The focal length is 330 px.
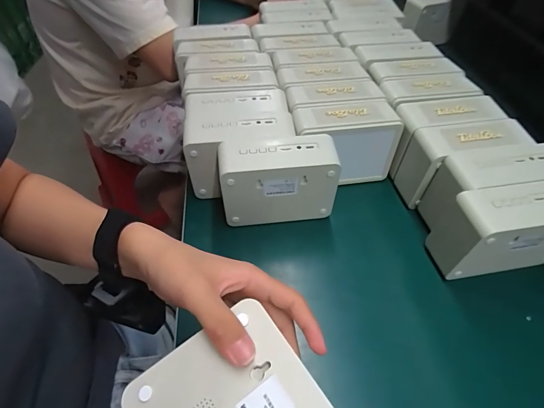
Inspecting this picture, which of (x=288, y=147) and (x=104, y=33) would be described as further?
(x=104, y=33)

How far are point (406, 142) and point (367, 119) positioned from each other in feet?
0.21

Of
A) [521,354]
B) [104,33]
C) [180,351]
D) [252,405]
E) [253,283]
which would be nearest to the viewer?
[252,405]

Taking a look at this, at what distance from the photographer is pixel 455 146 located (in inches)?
15.21

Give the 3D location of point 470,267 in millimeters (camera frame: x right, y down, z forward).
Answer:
(224, 72, 368)

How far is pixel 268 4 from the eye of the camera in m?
0.65

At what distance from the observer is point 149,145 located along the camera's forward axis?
0.86 meters

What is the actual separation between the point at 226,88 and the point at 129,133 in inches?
19.10

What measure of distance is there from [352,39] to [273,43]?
0.14 metres

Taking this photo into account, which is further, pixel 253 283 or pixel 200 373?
pixel 253 283

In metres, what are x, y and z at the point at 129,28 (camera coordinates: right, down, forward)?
(-0.259, -0.318, 0.596)

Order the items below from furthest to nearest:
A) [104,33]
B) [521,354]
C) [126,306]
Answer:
1. [104,33]
2. [521,354]
3. [126,306]

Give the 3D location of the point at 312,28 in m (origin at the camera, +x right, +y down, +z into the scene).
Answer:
(0.072, -0.316, 0.588)

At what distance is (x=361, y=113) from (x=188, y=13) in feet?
2.44

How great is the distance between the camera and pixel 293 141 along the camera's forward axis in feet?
1.27

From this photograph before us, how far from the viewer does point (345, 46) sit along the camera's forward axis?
1.805 ft

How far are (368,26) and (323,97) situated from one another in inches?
9.72

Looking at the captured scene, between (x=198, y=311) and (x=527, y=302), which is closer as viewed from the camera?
(x=198, y=311)

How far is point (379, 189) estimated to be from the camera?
18.83 inches

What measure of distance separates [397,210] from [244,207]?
215 mm

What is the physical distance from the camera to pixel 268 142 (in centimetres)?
38.6

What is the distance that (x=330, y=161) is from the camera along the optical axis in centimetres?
36.4

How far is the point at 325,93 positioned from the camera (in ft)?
1.48
